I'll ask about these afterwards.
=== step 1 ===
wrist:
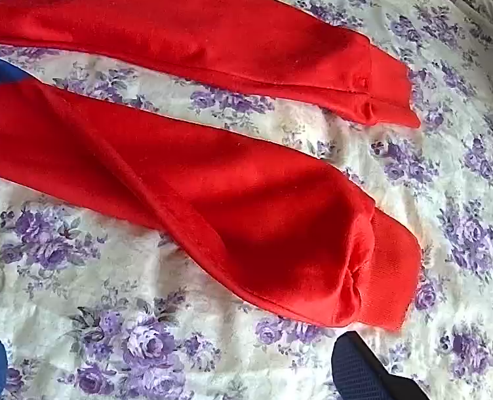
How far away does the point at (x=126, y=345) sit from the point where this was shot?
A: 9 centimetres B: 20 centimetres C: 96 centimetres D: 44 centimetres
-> B: 20 centimetres
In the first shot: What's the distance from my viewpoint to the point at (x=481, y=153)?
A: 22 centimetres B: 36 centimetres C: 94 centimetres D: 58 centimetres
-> B: 36 centimetres
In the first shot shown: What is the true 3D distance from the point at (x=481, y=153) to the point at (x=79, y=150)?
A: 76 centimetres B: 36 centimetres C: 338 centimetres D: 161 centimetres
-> B: 36 centimetres
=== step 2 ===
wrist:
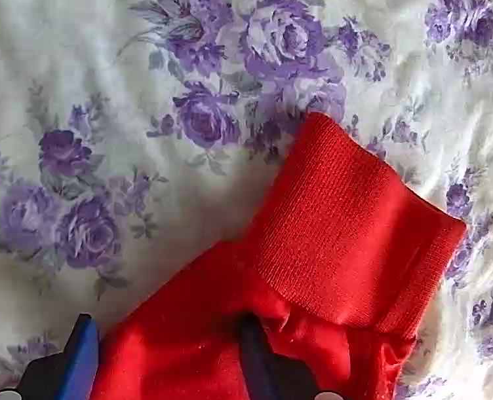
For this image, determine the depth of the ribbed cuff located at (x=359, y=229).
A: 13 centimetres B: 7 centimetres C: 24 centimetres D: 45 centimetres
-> A: 13 centimetres
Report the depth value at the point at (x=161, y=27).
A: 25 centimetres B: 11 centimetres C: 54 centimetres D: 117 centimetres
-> B: 11 centimetres
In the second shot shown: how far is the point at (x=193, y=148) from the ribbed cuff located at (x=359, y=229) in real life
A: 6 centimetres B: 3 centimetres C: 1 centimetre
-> A: 6 centimetres
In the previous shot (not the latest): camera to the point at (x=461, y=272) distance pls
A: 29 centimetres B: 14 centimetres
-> A: 29 centimetres
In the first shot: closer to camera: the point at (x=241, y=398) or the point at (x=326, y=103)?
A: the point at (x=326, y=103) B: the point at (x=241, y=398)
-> B: the point at (x=241, y=398)
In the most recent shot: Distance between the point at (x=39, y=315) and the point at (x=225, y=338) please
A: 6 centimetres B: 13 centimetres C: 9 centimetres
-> A: 6 centimetres
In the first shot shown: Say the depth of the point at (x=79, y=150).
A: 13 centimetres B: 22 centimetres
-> B: 22 centimetres
